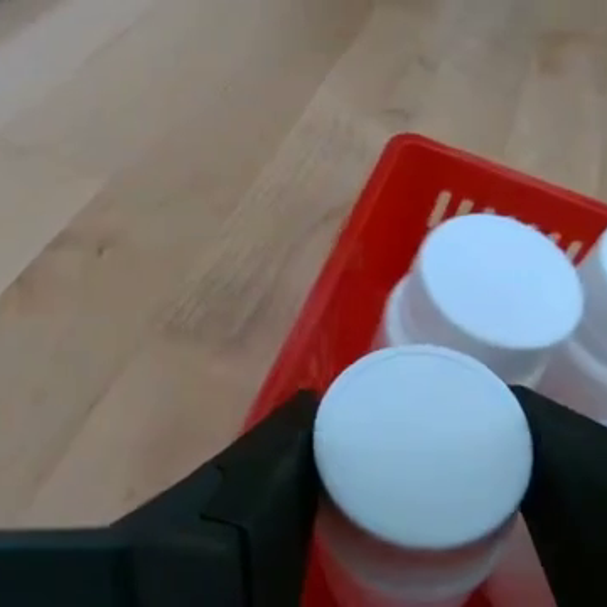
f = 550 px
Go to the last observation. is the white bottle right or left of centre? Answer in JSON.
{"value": "right"}
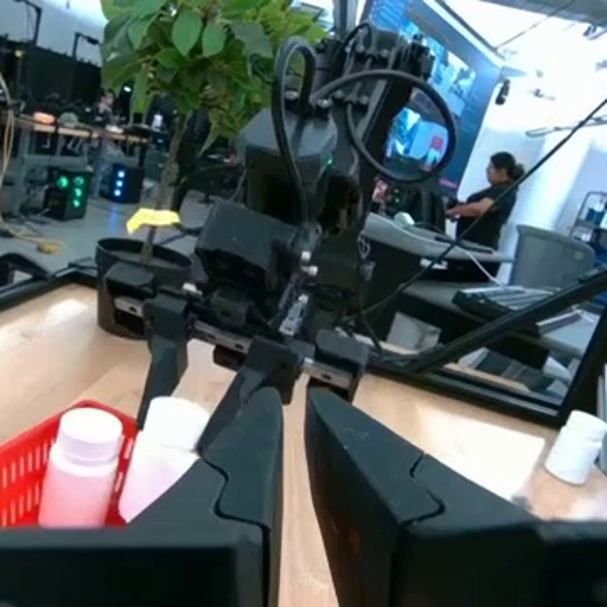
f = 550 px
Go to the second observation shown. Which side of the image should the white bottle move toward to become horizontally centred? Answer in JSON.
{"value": "right"}
